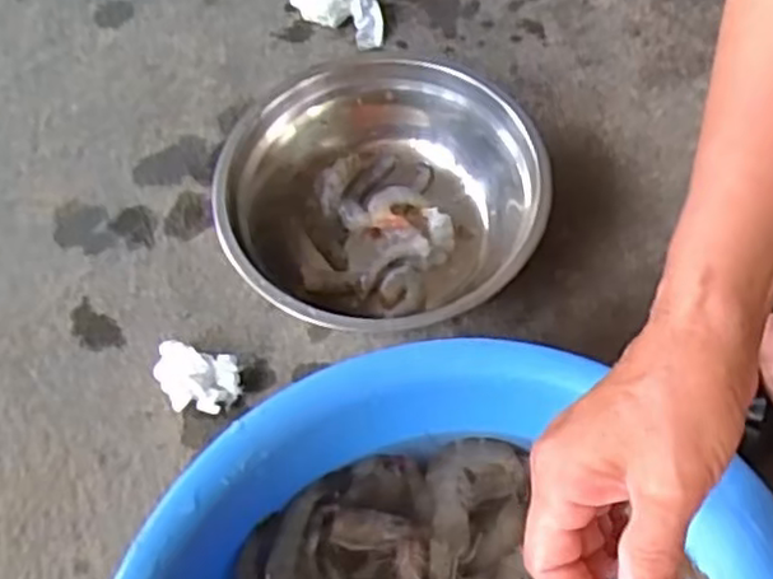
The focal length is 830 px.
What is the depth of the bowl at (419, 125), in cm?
56.6
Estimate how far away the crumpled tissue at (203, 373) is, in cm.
53.7
